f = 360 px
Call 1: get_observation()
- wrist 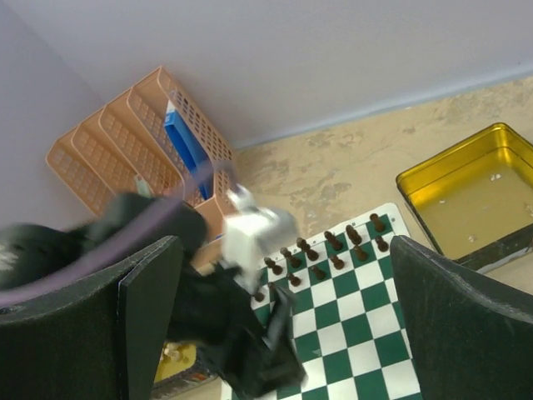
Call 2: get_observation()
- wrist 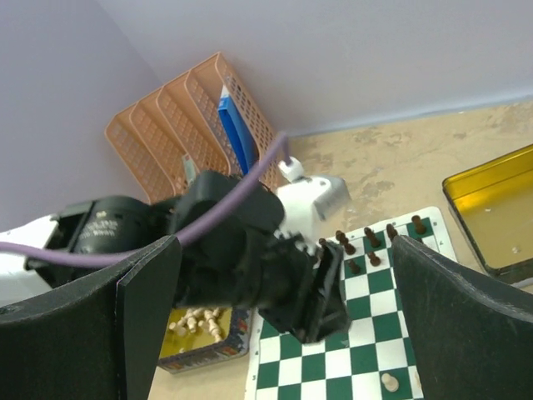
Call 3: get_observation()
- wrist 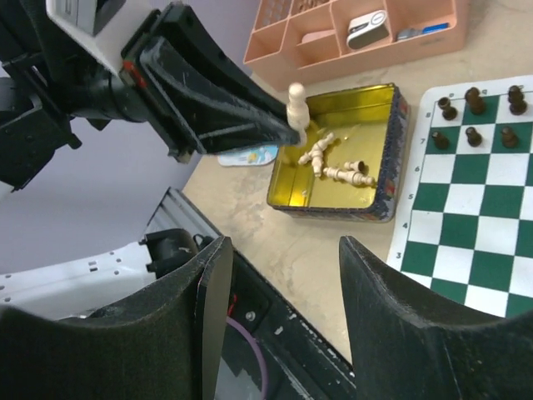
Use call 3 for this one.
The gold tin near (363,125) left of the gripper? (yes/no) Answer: no
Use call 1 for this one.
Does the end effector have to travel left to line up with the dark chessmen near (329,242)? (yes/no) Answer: no
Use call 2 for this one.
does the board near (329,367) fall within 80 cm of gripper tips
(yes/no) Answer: yes
